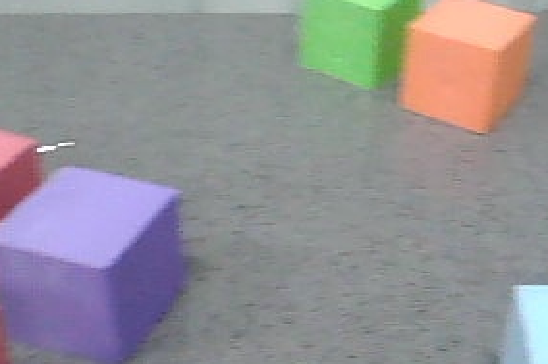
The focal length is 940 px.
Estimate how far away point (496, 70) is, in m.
0.58
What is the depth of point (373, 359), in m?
0.45
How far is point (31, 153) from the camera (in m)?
0.47
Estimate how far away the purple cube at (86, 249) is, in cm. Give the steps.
Physical span ≈ 8.3 cm
Edge pixels: (62, 350), (104, 174)
Span in the image = √((104 − 62)² + (350 − 174)²) = 181 px
Depth = focal length × physical span / span in the image = 940 × 8.3 / 181 = 43.1 cm
